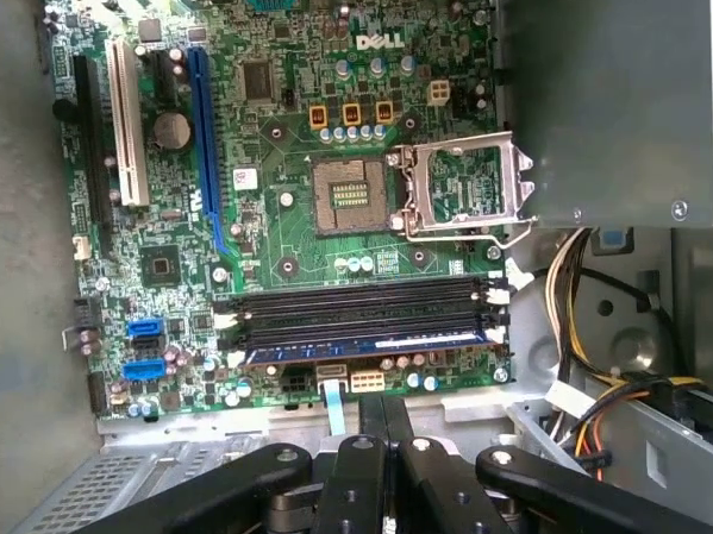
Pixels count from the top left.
(1) Checking: how far is the ram seen at (360, 352) from my camera right now? (Unit: metres) Digits only.
Solution: 0.249
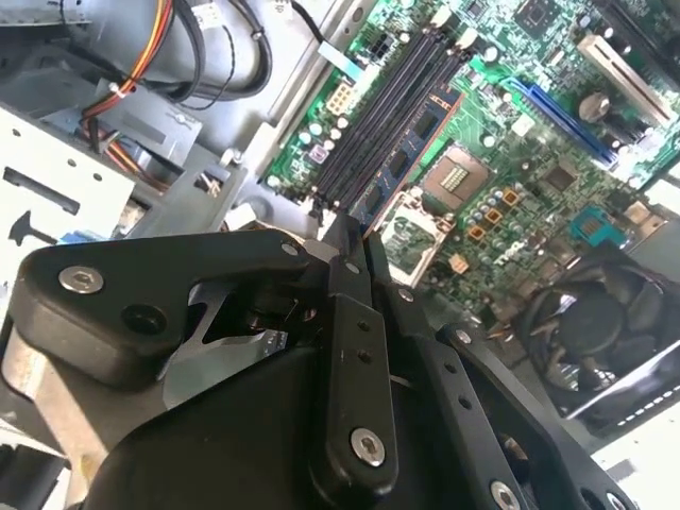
(2) Checking: how far is the spot at (615, 253) from my camera right now? (Unit: metres) Digits only.
Solution: 0.279
